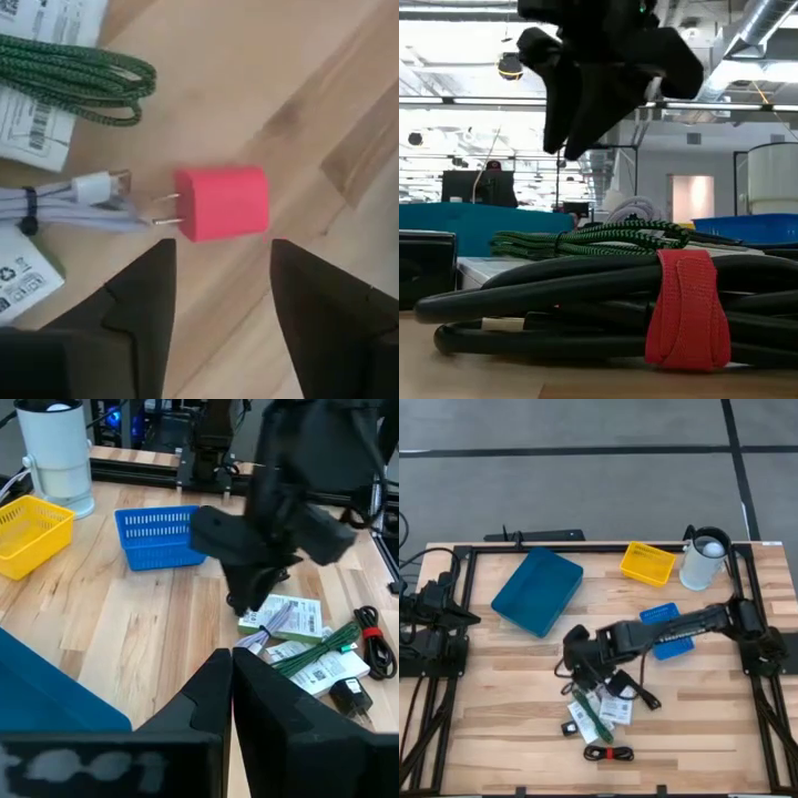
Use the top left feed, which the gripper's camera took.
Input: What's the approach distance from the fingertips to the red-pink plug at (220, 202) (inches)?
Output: approx. 2.7 in
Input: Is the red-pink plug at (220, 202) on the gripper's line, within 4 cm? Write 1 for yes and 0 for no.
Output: 1
